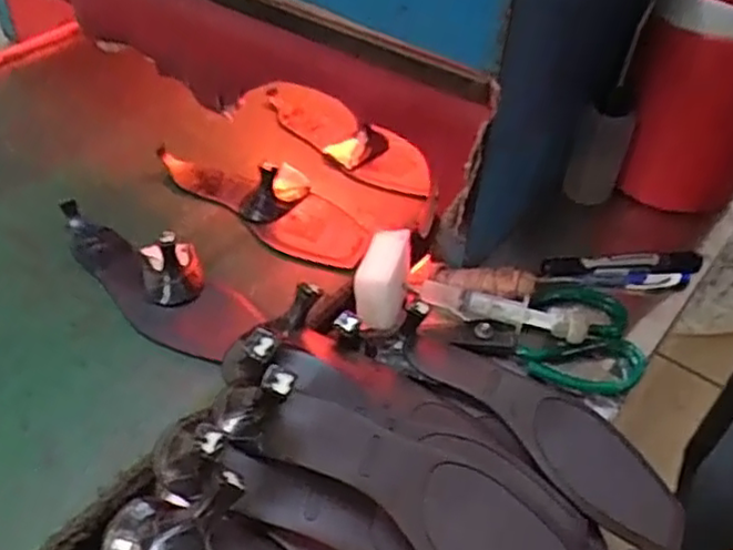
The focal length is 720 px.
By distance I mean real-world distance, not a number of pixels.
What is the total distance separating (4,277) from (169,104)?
0.247 metres

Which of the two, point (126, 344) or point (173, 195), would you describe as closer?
point (126, 344)

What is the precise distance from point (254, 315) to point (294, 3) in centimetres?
24.9

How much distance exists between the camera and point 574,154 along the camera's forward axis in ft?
2.290

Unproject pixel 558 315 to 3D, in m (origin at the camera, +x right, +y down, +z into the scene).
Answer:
(0.146, 0.031, 0.553)

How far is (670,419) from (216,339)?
3.897 feet

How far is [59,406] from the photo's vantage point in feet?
1.750

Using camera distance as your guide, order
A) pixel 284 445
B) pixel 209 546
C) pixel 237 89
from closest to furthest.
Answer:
pixel 209 546, pixel 284 445, pixel 237 89

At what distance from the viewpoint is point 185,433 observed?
0.406 metres

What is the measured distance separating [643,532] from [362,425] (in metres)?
0.197

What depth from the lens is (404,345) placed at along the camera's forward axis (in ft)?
1.654

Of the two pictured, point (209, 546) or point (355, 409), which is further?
point (355, 409)

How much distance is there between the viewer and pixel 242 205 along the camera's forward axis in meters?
0.685

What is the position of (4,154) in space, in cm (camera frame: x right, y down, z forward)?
(-38.0, -12.7, 75.1)

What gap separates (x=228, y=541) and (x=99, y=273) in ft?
1.064

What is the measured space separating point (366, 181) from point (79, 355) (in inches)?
12.90

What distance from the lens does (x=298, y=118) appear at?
32.15 inches

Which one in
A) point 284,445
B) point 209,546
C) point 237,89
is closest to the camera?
point 209,546

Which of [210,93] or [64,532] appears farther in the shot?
[210,93]

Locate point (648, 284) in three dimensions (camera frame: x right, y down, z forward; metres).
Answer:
(0.241, 0.008, 0.625)

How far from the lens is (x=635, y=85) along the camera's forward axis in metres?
0.609

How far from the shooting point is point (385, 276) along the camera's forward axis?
1.706 feet

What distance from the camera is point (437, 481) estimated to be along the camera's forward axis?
1.380 ft
